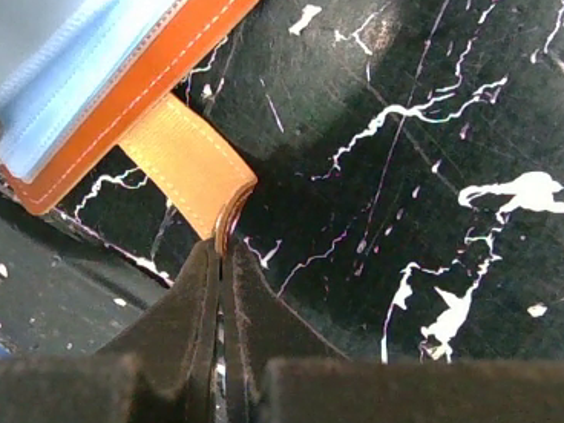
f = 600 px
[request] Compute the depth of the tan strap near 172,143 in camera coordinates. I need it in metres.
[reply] 0.158m.
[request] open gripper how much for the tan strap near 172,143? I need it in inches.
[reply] 0.8in.
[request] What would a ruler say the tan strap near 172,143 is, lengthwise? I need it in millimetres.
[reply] 36mm.
